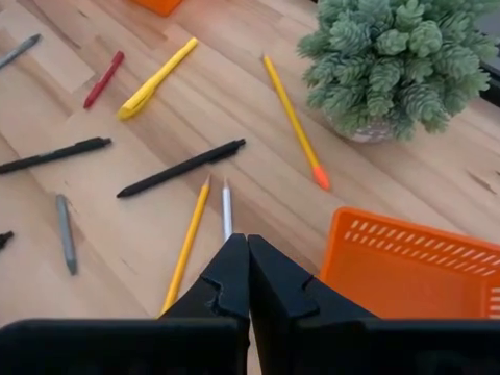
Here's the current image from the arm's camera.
Someone ordered these by distance from the lens, farthest first: the potted plant at [398, 57], then the red crayon at [104, 79]. Is that correct or wrong? wrong
If the potted plant at [398, 57] were mistakenly moved to exactly where the red crayon at [104, 79] is, would it shift to the right or left? left
Listing the yellow pencil at [189, 243] and the red crayon at [104, 79] by position from left to right, someone accidentally reversed the order. Which ended up last, the red crayon at [104, 79] or the yellow pencil at [189, 243]? the red crayon
To make 'the red crayon at [104, 79] is ___ the camera than the potted plant at [398, 57]' false, which would you put in the blank, farther from or closer to? closer to
After rotating the image 180 degrees, would the yellow pencil at [189, 243] be shown higher than the potted plant at [398, 57]? yes
